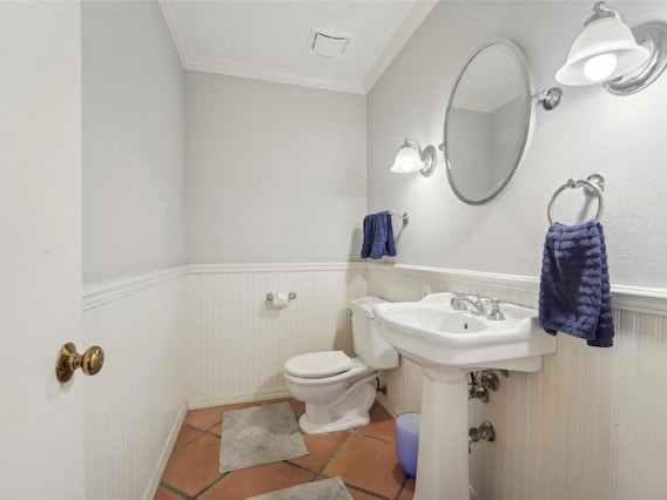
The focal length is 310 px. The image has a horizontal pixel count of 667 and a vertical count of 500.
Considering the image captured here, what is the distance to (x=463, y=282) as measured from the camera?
1349 mm

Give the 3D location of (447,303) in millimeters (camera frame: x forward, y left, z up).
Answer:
(1308, -494, -229)

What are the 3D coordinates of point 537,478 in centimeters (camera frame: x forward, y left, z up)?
(102, -69, -78)

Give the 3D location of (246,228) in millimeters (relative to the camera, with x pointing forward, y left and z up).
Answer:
(2304, 633, 159)

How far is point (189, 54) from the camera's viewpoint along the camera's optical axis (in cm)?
213

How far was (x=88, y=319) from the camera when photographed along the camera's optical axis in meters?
0.87

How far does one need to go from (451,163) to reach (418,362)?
0.95 metres

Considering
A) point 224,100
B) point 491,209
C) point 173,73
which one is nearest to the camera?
point 491,209

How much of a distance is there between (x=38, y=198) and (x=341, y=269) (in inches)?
79.3

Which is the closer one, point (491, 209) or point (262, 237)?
point (491, 209)

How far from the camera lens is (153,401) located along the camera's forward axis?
4.72ft

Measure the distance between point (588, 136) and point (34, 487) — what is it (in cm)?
142

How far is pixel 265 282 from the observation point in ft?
7.54

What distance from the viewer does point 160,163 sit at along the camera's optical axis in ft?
5.27

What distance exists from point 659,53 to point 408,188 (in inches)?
47.7

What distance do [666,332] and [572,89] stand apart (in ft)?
2.39

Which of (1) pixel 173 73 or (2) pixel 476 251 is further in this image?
(1) pixel 173 73

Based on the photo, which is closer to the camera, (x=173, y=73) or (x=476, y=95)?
(x=476, y=95)

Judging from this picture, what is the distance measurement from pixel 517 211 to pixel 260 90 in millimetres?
1997

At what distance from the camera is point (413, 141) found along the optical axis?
1777mm

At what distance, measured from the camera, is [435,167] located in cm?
162

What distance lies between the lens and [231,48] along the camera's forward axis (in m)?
2.08

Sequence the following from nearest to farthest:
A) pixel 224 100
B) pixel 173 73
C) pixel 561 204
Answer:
pixel 561 204
pixel 173 73
pixel 224 100
